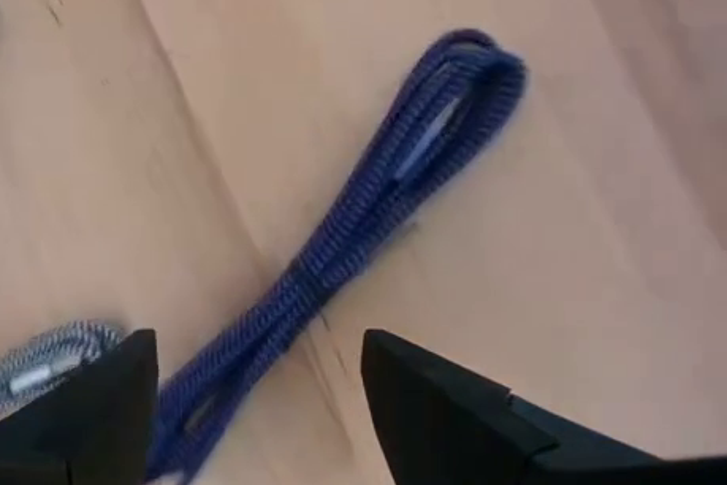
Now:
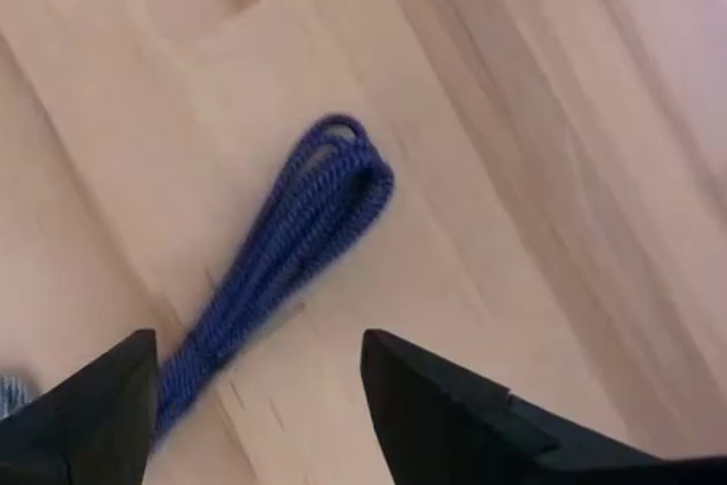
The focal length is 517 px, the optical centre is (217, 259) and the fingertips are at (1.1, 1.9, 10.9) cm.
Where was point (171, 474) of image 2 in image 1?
[261, 443]
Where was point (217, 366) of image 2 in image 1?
[320, 302]
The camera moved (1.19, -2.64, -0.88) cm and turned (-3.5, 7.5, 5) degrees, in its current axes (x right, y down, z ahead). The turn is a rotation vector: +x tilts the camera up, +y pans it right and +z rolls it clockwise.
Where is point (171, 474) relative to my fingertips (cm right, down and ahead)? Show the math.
In image 1: (261, 443)
Lens distortion: small
With the camera's turn undone = (261, 443) rotated by (3.5, -7.5, -5) degrees = (207, 406)
Disparity in y = 406 - 474 = -68 px
Pixels from centre = 406 - 259 = 147 px
Depth = (focal length * move down - pixels from centre * move ahead) / disparity = (517 * (-2.64) - 147 * (-0.88)) / (-68) = (-1364.88 - (-129.36)) / (-68) = -1235.52 / (-68) = 18.2 cm
Right of the camera = (x - centre x) * depth / focal length = (171 - 217) * 18.2 / 517 = -1.6 cm
Down from the camera = (y - centre y) * depth / focal length = (474 - 259) * 18.2 / 517 = 7.6 cm
Offset = (right, down, depth) - fingertips = (-1.6, 7.6, 18.2) - (1.1, 1.9, 10.9) = (-2.7, 5.7, 7.3) cm
Between the fingers? no
